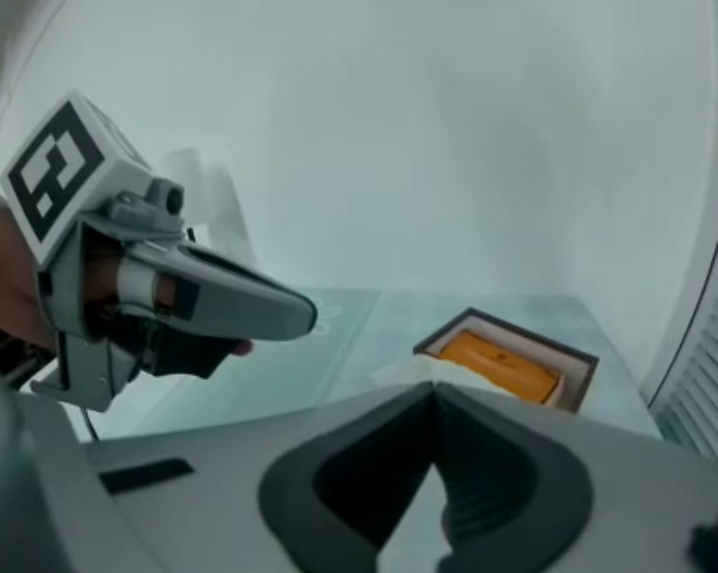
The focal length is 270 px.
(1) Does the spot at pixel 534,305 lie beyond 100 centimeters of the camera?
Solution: nope
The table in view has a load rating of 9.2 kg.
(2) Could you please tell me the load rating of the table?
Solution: The table's load rating is 9.2 kg.
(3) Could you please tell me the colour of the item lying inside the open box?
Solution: Orange.
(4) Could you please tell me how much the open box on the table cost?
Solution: Sorry, the photo can't show its price.
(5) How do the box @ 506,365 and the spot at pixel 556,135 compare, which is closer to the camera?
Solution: box @ 506,365
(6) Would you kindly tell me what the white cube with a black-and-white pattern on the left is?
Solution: It appears to be a cube-shaped visual tracking marker mounted on a hand-held gripper.
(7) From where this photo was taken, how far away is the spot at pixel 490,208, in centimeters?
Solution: 50.0
